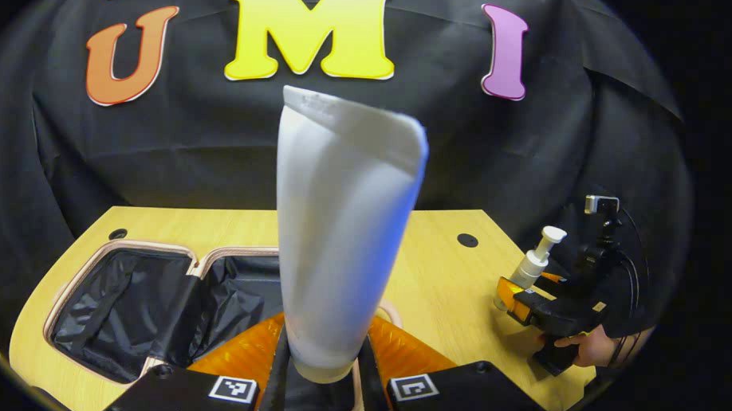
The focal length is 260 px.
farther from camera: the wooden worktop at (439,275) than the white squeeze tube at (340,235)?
yes
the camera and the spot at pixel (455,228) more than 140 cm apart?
no
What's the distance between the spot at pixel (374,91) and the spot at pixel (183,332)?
54.9 cm
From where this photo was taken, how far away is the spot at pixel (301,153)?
6.3 cm
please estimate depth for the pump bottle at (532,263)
31.8 cm
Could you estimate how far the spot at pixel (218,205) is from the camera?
53.8 cm
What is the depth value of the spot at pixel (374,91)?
45.8 cm
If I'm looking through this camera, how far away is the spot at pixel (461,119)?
52.4 cm
